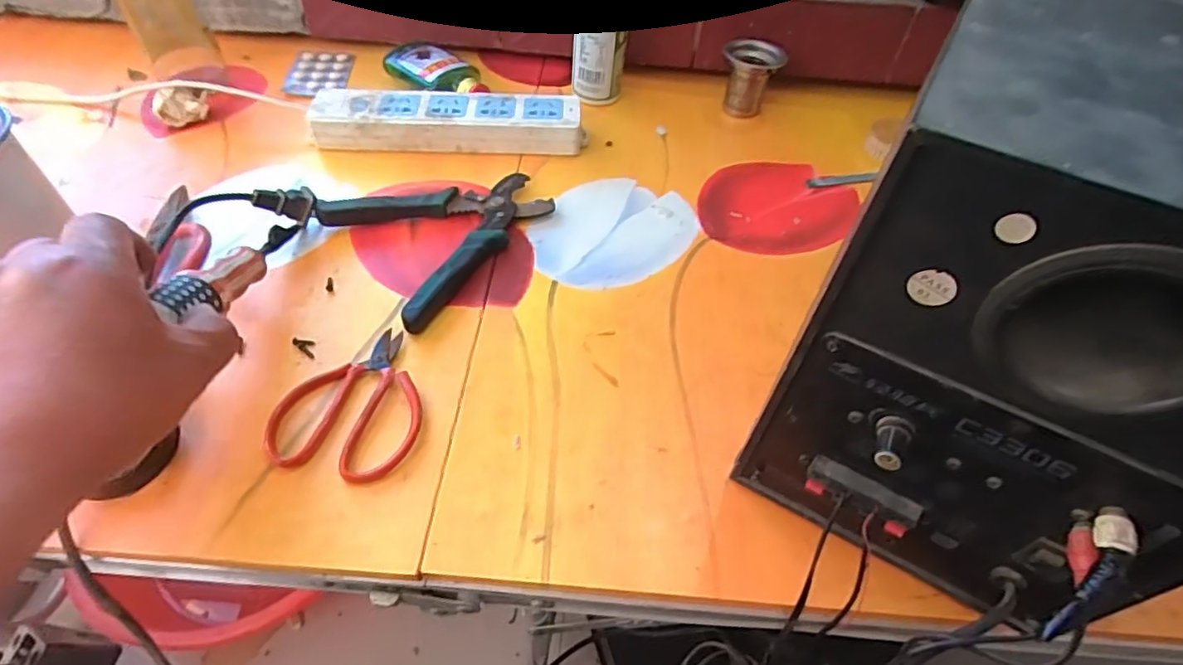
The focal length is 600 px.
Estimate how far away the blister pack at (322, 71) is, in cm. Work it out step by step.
Opposite edges: (287, 74), (350, 75)
True size across the view ≈ 6.4 cm
Size in the image = √((350 - 287)² + (75 - 74)²) = 63 px
Depth = focal length × true size / size in the image = 600 × 6.4 / 63 = 61.0 cm
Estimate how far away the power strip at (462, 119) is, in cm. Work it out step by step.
Opposite edges: (307, 119), (581, 126)
True size across the view ≈ 24.3 cm
Size in the image = √((581 - 307)² + (126 - 119)²) = 274 px
Depth = focal length × true size / size in the image = 600 × 24.3 / 274 = 53.2 cm
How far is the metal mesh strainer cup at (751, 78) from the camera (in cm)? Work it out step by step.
Opposite edges: (751, 38), (751, 117)
True size across the view ≈ 7.8 cm
Size in the image = 117 - 38 = 79 px
Depth = focal length × true size / size in the image = 600 × 7.8 / 79 = 59.2 cm
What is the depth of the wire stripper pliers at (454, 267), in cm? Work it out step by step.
Opposite edges: (402, 321), (552, 200)
True size across the view ≈ 14.7 cm
Size in the image = √((552 - 402)² + (321 - 200)²) = 193 px
Depth = focal length × true size / size in the image = 600 × 14.7 / 193 = 45.7 cm
